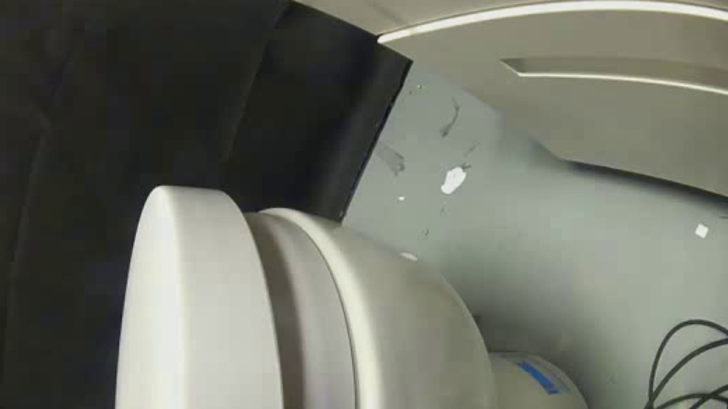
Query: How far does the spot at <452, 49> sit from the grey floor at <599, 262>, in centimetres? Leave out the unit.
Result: 24.2
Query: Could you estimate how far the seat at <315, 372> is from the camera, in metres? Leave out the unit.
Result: 0.130
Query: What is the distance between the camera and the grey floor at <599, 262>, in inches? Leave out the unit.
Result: 14.8
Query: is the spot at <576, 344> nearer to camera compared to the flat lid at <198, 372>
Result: Nope
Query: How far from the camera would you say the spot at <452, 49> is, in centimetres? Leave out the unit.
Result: 28.9
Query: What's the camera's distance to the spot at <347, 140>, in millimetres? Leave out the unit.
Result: 888
